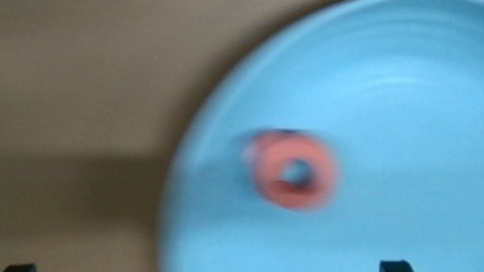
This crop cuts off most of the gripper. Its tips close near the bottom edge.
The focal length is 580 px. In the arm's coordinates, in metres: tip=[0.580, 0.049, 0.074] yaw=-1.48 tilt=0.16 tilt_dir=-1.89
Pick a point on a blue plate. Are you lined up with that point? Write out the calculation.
Blue plate: at (472, 127)
Where the gripper would land: (195, 188)
Error right in the picture ≈ 0.120 m
Error up in the picture ≈ 0.013 m
Picture right, in the arm's axes = (cos(yaw), sin(yaw)) = (cos(-1.48), sin(-1.48)) = (0.091, -0.996)
Picture up, in the arm's axes = (-sin(yaw), cos(yaw)) = (0.996, 0.091)
Move = error right × picture right + error up × picture up = 0.120 × (0.091, -0.996) + 0.013 × (0.996, 0.091) = (0.024, -0.118) m
New position = tip + move = (0.580, 0.049) + (0.024, -0.118) = (0.604, -0.069) m
Length of the move = √(0.024² + (-0.118)²) = 0.120 m
Lined up (within 0.02 m)? 0.120 ≥ 0.02, so no
